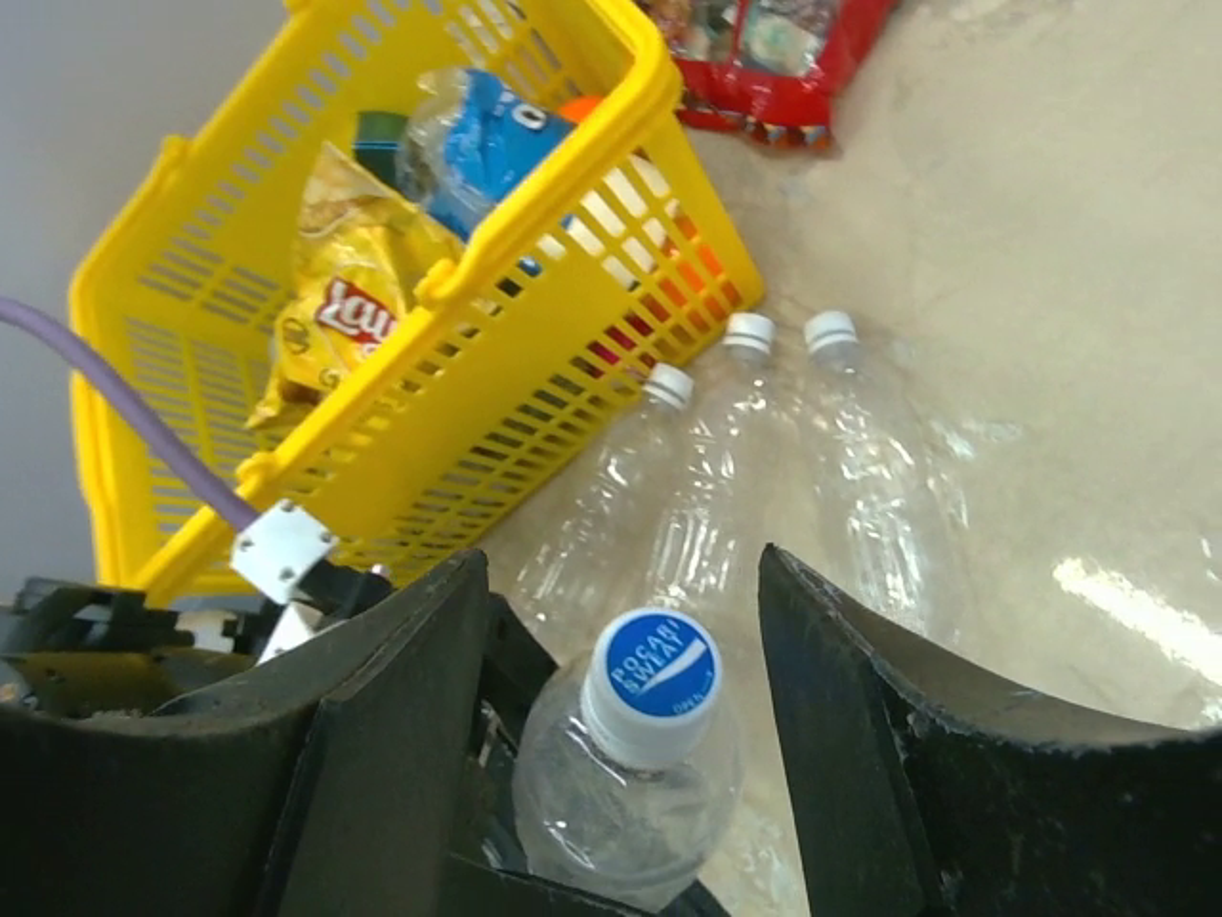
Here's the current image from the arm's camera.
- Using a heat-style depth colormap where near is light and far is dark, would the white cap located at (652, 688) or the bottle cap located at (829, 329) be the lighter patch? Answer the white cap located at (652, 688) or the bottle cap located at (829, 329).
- The white cap
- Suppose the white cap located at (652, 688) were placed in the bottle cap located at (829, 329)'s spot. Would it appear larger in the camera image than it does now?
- No
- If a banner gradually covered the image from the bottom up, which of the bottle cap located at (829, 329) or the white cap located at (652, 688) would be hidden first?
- The white cap
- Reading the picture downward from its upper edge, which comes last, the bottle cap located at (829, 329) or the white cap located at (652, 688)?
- The white cap
